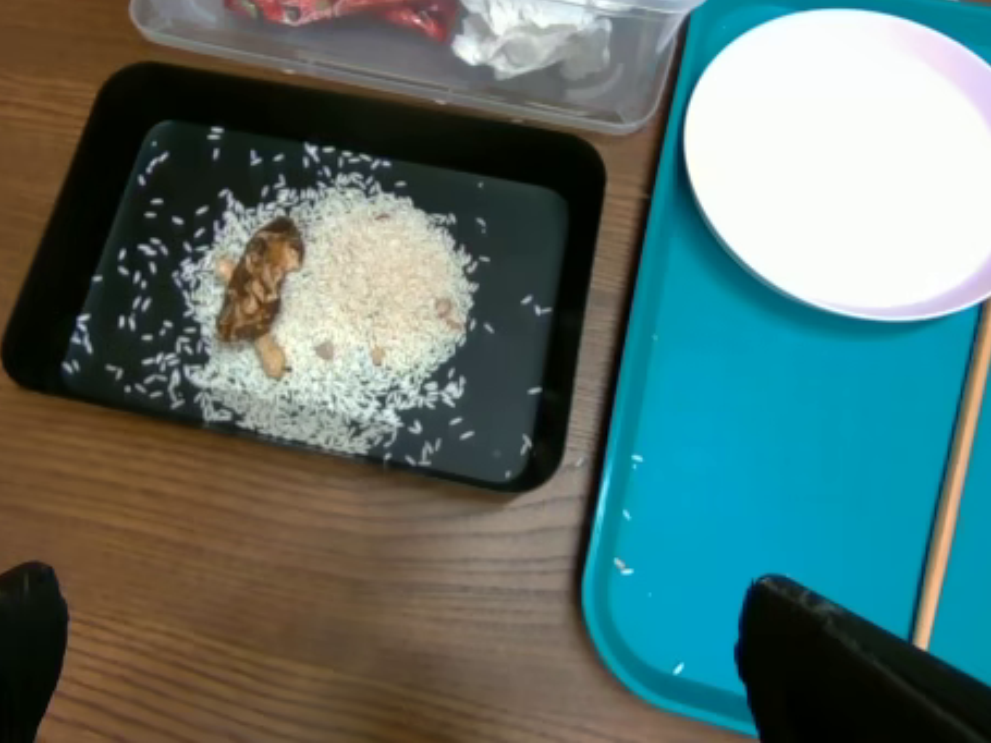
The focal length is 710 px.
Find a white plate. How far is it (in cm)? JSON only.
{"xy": [865, 151], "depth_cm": 38.6}
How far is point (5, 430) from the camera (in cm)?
36.3
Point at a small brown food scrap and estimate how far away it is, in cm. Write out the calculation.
Position in the image: (275, 251)
Endpoints: (234, 340), (288, 219)
Apparent span = √((288 - 234)² + (340 - 219)²) = 133 px
Physical span ≈ 7.1 cm
Depth = focal length × physical span / apparent span = 710 × 7.1 / 133 = 37.9 cm
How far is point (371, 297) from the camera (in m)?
0.37
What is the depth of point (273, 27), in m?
0.41
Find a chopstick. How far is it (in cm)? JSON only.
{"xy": [985, 336], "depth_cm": 35.9}
